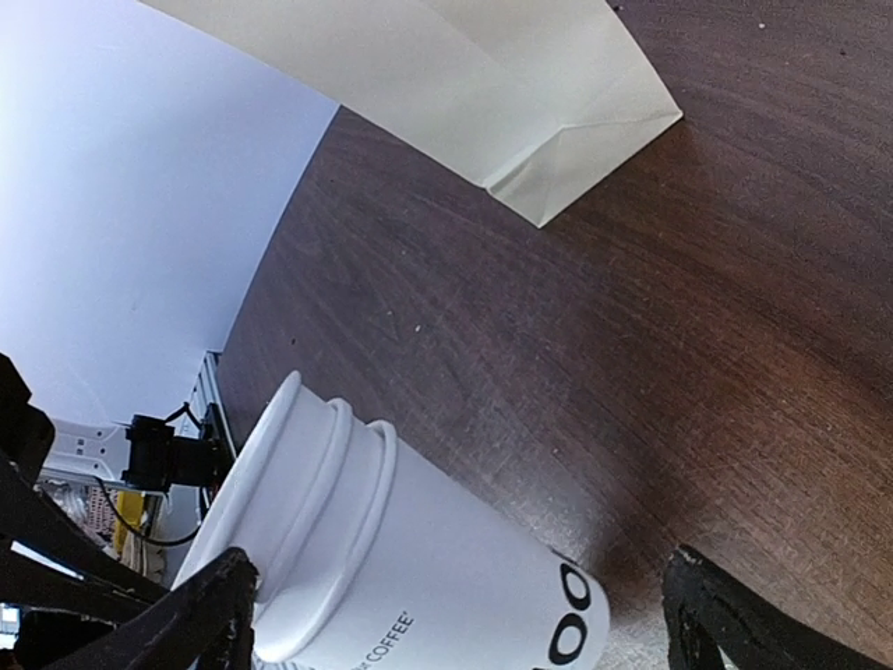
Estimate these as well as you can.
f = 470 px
Question: Vertical offset of the cream paper bag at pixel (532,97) w.r.t. gripper axis, end-effector frame.
Answer: 10.7 cm up in the wrist view.

Question: Distance the end effector must still advance to come level with the cream paper bag?
Answer: Approximately 16.5 cm.

Question: Is the target, the cream paper bag, left or right of where the fingers are?
Answer: The answer is right.

